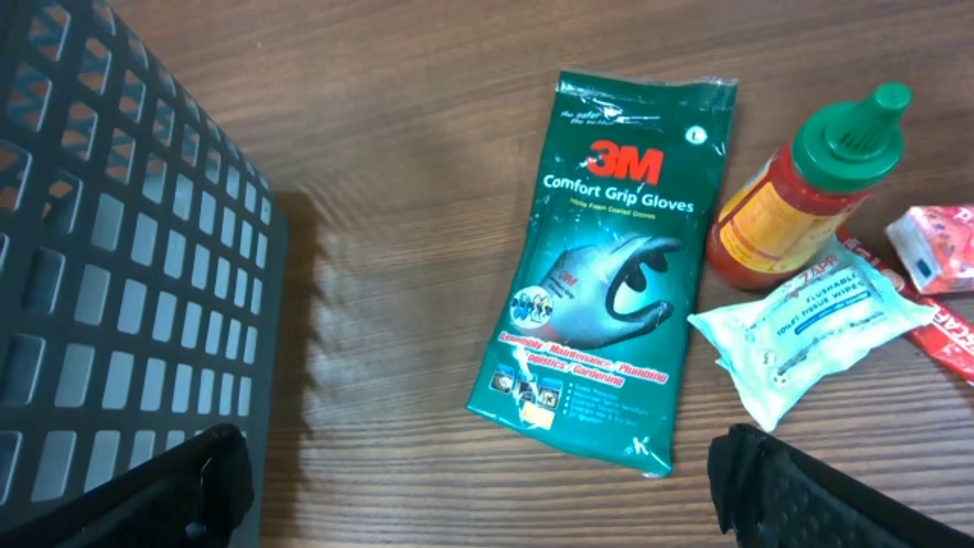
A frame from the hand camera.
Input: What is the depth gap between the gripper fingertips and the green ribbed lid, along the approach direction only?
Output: I'd say 14.5 cm.
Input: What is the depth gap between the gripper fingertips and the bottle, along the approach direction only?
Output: I'd say 15.6 cm.
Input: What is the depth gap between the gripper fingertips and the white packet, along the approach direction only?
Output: I'd say 18.6 cm.
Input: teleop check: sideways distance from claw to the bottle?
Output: That's 15.2 cm to the right.
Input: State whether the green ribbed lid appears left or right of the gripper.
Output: For the green ribbed lid, it's right.
